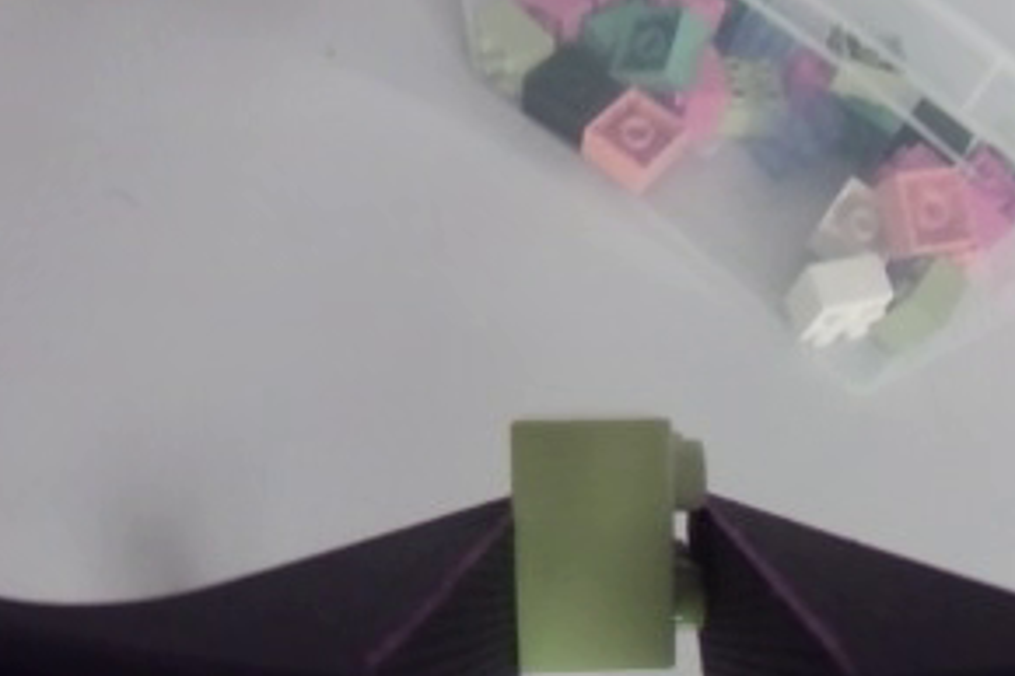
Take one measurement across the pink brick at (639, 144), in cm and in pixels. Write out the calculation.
Real span ~ 3.2 cm
Edges: (607, 111), (666, 171)
Span in pixels = sqrt((666 - 607)**2 + (171 - 111)**2) = 84 px
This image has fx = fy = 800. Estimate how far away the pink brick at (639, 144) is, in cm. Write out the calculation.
Depth = focal length * real span / span in pixels = 800 * 3.2 / 84 = 30.5 cm
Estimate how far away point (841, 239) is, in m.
0.257
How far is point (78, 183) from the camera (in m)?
0.295
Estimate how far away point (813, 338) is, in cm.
31.0
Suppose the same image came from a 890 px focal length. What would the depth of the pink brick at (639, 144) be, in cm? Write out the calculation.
Depth = focal length * real span / span in pixels = 890 * 3.2 / 84 = 33.9 cm
